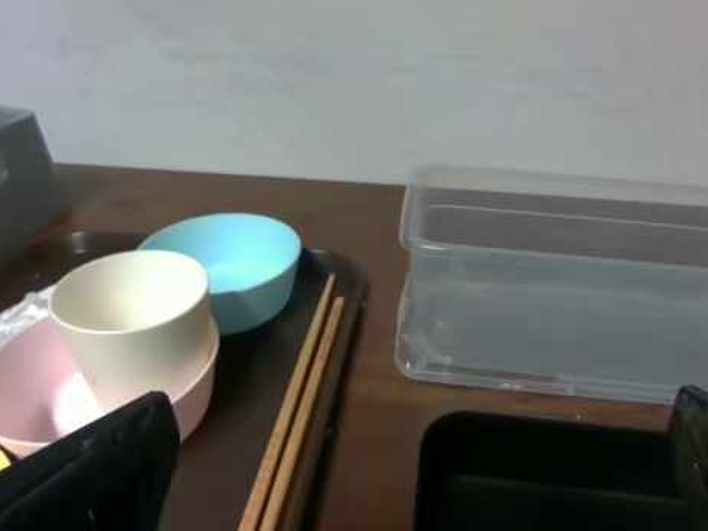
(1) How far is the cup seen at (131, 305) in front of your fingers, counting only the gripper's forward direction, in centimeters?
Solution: Around 16.8 cm to go.
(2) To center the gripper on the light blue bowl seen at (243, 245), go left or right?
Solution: left
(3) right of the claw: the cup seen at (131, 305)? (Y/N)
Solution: N
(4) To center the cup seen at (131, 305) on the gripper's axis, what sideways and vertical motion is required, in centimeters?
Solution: Move 15.9 cm left and 7.2 cm down.
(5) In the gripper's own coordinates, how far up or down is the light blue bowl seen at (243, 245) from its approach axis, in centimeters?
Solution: It's 10.0 cm down.
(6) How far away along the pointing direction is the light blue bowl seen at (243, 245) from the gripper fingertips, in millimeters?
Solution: 316 mm ahead.
